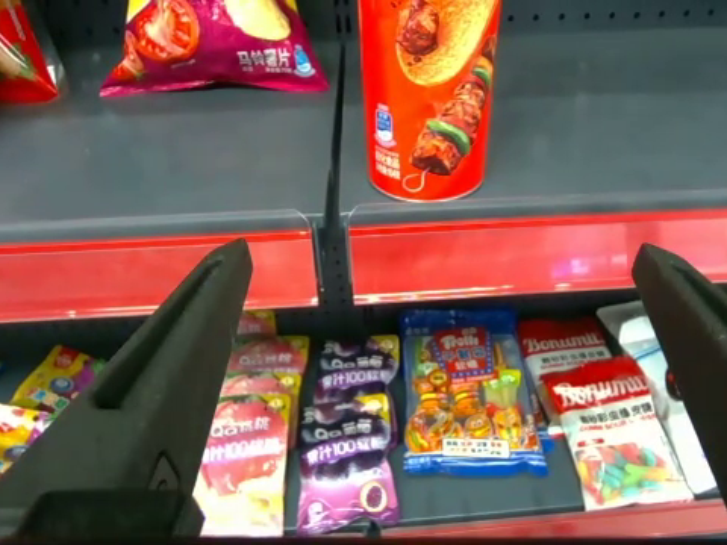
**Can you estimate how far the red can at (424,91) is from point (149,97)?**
26.5 cm

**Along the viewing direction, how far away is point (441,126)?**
22.8 cm

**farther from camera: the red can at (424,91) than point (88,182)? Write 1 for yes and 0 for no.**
0

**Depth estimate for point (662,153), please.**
28.2 cm

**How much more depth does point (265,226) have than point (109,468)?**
18.4 cm

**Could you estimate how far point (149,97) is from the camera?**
39.5 cm

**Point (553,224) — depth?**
23.9 cm

